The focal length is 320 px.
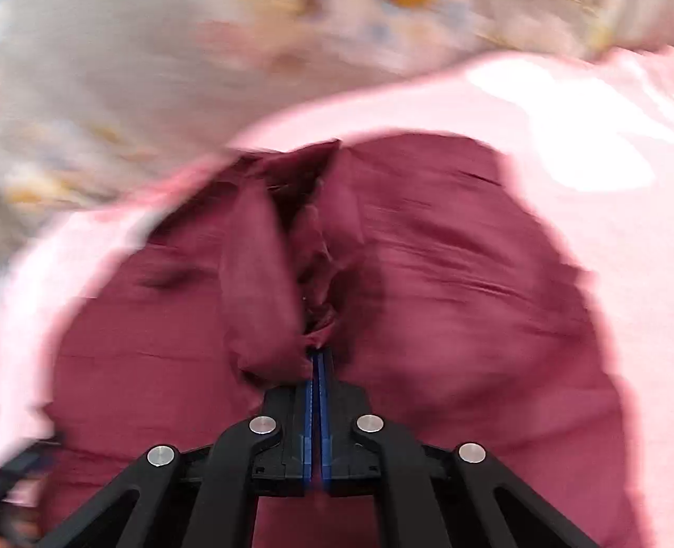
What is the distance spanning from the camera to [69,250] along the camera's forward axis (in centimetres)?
43.9

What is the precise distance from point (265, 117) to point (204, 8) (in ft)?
0.639

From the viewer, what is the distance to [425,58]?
0.378 m

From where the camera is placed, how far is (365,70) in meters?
0.394

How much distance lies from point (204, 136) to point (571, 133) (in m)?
0.483

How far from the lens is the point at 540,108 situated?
0.283m

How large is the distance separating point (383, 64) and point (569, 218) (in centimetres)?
33.6

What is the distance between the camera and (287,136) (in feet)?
1.308

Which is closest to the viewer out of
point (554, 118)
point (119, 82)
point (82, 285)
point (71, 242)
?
point (554, 118)

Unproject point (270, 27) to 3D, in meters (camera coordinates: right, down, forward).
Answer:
(-0.075, -0.305, 0.310)

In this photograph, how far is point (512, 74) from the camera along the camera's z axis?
1.113 ft

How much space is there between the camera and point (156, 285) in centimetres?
31.7

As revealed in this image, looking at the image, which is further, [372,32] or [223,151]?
[223,151]

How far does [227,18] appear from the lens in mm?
285

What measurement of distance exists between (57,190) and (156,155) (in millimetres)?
249

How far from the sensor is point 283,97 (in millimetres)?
408

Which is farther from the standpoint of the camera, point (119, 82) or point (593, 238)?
point (119, 82)

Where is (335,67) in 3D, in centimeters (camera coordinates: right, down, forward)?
(0.3, -28.3, 38.3)

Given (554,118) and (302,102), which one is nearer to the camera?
(554,118)

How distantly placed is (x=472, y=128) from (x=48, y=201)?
0.729m

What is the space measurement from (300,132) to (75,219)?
0.493 m

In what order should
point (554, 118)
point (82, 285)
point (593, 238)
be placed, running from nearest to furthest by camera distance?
point (593, 238), point (554, 118), point (82, 285)

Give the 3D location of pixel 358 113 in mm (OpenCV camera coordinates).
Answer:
(29, -204, 380)
